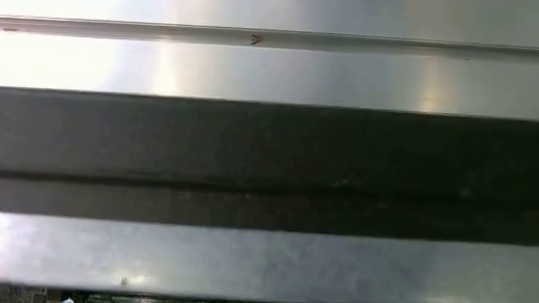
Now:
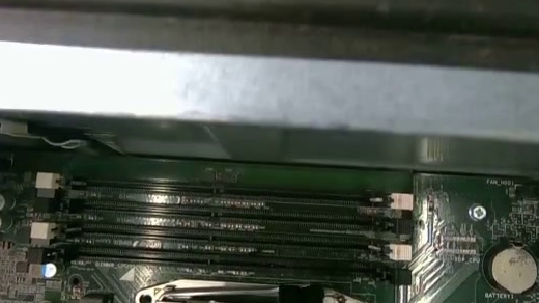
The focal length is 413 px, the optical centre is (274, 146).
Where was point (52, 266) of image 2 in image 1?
[70, 301]
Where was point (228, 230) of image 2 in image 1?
hidden
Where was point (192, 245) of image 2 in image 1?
hidden
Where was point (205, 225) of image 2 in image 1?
hidden
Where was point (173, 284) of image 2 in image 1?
out of view
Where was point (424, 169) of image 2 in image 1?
hidden
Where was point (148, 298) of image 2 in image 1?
out of view
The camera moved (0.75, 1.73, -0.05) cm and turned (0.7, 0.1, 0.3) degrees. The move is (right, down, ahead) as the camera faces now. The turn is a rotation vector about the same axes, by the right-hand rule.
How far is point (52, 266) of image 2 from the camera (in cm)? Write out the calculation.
Match in image 1: (70, 301)
Lens distortion: small
Corrected for the turn = (70, 301) rotated by (-0.7, -0.1, -0.3) degrees = (69, 308)
Disparity in y = 308 − 266 = 42 px
Pixels from centre = 308 − 146 = 162 px
Depth = (focal length × move down − pixels from centre × move ahead) ÷ disparity = (413 × 1.73 − 162 × (-0.05)) ÷ 42 = (714.49 − (-8.1)) ÷ 42 = 722.59 ÷ 42 = 17.2 cm
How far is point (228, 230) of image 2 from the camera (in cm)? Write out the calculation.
Match in image 1: hidden, so can't triangulate
Depth by eye ≈ 18.2 cm
